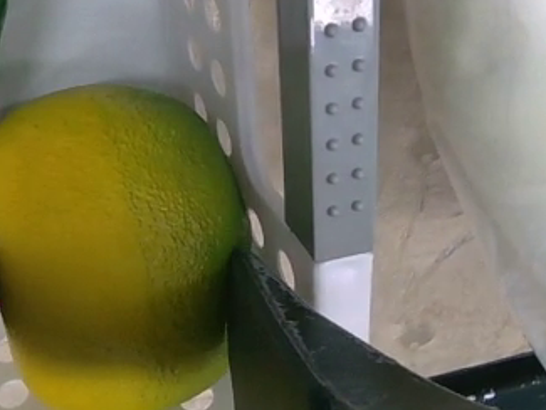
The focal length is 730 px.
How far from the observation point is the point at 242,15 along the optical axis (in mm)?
132

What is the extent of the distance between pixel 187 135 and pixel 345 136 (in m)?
0.04

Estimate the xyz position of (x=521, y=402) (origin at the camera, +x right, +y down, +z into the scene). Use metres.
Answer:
(0.096, 0.077, 0.316)

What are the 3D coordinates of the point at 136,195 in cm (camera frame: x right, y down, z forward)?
(-2.5, -0.2, 13.2)

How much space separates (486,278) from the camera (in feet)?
0.91

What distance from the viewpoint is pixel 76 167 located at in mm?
130

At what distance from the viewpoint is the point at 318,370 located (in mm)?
87

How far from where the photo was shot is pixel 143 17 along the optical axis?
0.18 m

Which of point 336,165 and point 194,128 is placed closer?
point 336,165

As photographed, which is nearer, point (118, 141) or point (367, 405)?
point (367, 405)

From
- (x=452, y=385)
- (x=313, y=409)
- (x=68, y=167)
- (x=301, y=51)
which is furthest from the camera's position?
(x=452, y=385)

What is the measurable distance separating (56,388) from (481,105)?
0.09 metres

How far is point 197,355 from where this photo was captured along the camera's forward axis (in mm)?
140

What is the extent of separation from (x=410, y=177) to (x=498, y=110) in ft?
0.36

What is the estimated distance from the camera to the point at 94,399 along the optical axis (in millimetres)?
138

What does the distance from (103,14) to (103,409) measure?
93 mm

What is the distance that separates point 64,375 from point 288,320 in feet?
0.18

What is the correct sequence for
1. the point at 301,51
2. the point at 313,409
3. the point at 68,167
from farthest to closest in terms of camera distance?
1. the point at 68,167
2. the point at 301,51
3. the point at 313,409

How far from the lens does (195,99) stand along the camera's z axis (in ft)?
0.59

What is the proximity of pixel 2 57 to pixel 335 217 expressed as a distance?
0.317ft

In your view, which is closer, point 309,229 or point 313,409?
point 313,409

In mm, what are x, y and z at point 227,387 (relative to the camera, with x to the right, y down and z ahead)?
(-12, 43, 177)

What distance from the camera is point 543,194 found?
0.13m
